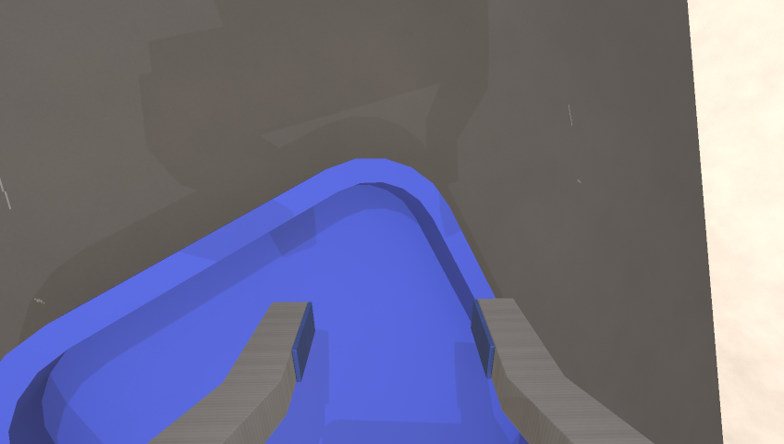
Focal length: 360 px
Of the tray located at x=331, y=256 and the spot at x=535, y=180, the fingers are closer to the tray located at x=331, y=256.
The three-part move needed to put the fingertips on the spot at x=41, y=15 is 0.094 m to the left, 0.075 m up and 0.031 m forward.
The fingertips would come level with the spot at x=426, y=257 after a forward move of 0.040 m.
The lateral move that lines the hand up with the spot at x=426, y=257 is 0.013 m to the right.
